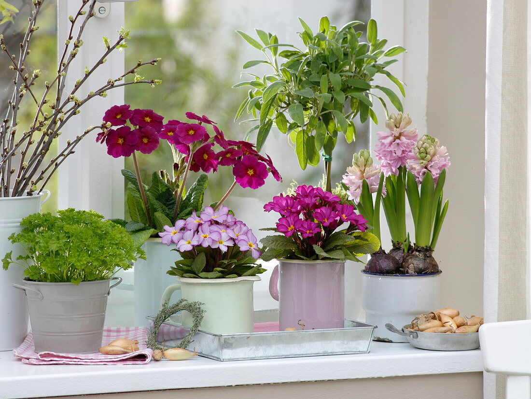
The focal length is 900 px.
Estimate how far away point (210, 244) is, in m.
1.367
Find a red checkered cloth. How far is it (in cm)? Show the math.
Pixel: (91, 357)
Edges: (15, 356), (152, 350)
Apparent span = sqrt((152 - 15)^2 + (356 - 350)^2) = 137 px
True span ≈ 20.2 cm
Distance from the camera = focal length * true span / apparent span = 900 * 20.2 / 137 = 132.7 cm
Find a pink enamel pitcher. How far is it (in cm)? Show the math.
Pixel: (309, 293)
Edges: (272, 272), (344, 314)
Apparent span = sqrt((344 - 272)^2 + (314 - 272)^2) = 83 px
True span ≈ 13.1 cm
Distance from the camera = focal length * true span / apparent span = 900 * 13.1 / 83 = 142.0 cm
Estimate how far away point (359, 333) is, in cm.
139.3
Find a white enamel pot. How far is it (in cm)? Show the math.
Pixel: (398, 301)
Edges: (366, 312), (440, 285)
Apparent span = sqrt((440 - 366)^2 + (312 - 285)^2) = 79 px
True span ≈ 13.2 cm
Distance from the camera = focal length * true span / apparent span = 900 * 13.2 / 79 = 150.4 cm
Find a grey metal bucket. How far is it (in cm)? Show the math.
Pixel: (67, 314)
Edges: (30, 317), (104, 312)
Apparent span = sqrt((104 - 30)^2 + (317 - 312)^2) = 74 px
True span ≈ 11.1 cm
Distance from the camera = focal length * true span / apparent span = 900 * 11.1 / 74 = 135.0 cm
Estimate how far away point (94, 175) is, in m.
1.691
